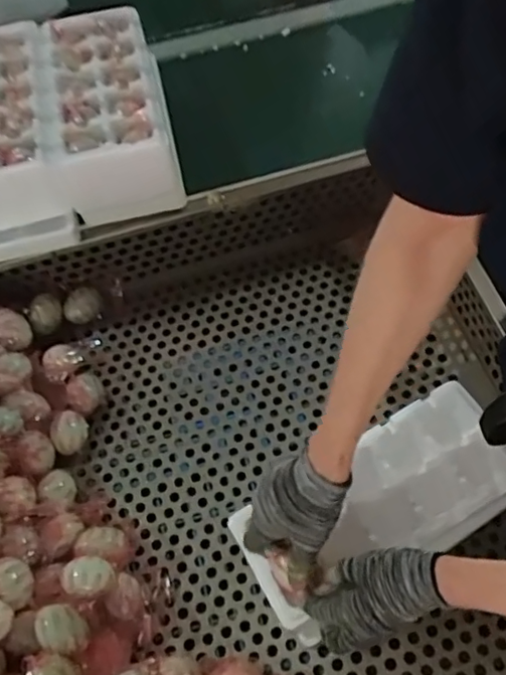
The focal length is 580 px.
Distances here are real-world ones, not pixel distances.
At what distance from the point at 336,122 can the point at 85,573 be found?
2.716ft

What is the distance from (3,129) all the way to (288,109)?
0.563 meters

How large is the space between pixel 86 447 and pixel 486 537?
515 mm

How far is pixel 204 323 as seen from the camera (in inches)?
34.17

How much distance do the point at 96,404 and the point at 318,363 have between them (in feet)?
1.006

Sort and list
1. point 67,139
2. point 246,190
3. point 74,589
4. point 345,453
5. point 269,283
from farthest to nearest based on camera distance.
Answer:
point 269,283 > point 246,190 > point 67,139 > point 74,589 > point 345,453

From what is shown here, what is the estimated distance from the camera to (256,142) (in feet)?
3.793

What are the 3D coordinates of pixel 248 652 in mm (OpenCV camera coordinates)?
(-5, 354, 621)

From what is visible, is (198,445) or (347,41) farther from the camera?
(347,41)

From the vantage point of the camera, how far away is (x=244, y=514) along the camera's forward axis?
60.6 centimetres

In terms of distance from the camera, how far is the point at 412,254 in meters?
0.418

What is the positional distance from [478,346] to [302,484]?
405 mm

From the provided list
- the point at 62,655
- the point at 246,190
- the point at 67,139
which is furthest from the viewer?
the point at 246,190

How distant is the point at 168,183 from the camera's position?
2.474ft

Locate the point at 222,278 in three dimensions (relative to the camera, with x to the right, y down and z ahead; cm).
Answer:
(-4.5, -9.0, 91.8)

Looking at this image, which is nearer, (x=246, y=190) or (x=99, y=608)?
(x=99, y=608)

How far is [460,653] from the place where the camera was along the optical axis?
0.584 m

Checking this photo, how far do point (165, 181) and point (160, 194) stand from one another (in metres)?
0.022

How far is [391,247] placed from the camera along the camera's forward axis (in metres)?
0.423

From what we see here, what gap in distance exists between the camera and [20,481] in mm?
674

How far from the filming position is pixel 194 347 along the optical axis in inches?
33.57

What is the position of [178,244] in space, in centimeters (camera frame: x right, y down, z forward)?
(-10.7, -13.3, 87.6)

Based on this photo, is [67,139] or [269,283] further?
[269,283]
